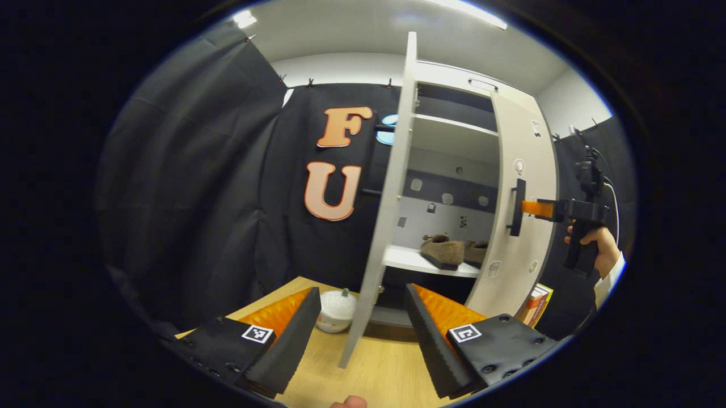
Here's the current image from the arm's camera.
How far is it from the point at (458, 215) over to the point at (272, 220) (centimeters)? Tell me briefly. Around 104.9 cm.
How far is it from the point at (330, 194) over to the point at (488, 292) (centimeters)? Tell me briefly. Around 92.2 cm.
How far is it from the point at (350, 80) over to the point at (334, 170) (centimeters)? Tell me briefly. Around 89.7 cm.
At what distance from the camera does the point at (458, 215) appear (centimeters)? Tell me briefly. I'd estimate 72.5 cm.
